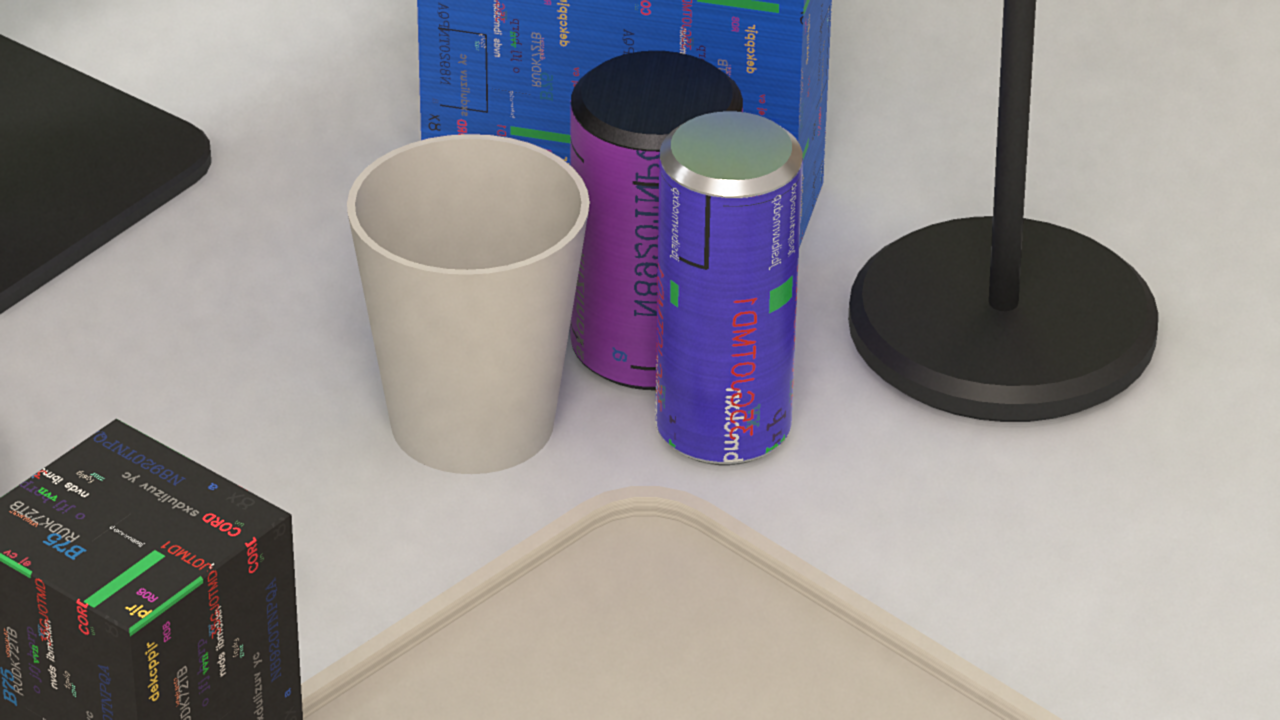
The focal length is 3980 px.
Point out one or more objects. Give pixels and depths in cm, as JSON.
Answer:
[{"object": "cup", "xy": [474, 325], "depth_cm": 147.4}]

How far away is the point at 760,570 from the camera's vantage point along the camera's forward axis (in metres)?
1.48

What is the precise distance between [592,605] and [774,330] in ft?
0.42

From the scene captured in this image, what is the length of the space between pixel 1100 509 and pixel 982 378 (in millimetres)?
74

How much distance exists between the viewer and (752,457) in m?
1.53

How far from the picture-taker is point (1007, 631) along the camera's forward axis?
1461 millimetres

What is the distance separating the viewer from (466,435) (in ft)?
4.97

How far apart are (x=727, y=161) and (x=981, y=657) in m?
0.20

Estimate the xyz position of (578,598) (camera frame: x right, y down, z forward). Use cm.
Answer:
(-2.3, 8.8, 146.8)

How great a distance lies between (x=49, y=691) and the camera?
3.880 feet

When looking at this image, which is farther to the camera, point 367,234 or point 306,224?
point 306,224

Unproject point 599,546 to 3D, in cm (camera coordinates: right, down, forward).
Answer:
(-1.5, 7.0, 149.2)

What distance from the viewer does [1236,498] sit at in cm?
152.3

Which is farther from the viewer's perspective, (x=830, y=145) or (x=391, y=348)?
(x=830, y=145)

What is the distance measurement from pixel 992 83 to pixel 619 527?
34.9 centimetres

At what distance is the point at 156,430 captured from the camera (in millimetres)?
1549

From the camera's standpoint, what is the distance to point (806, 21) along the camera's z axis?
5.164 feet

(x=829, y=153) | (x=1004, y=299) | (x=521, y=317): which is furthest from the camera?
(x=829, y=153)
